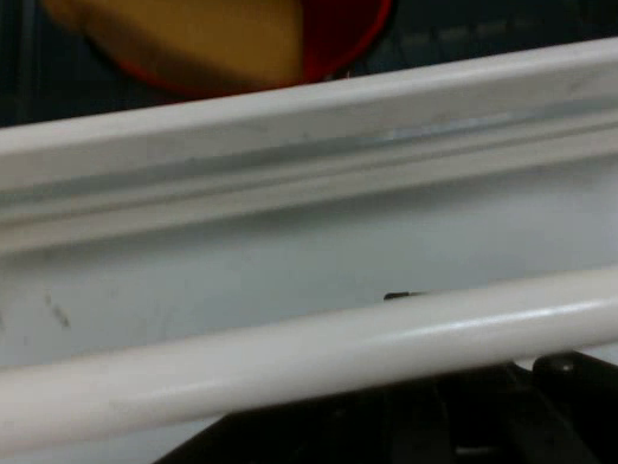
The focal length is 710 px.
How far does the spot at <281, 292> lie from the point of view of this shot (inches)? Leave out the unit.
14.0

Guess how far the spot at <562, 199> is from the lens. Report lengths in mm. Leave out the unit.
388

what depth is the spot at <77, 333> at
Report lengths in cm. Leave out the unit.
34.2

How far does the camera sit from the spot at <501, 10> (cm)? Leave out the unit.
48.9

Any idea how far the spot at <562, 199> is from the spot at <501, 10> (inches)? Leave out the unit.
6.5

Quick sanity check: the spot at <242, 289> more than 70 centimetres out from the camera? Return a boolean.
false

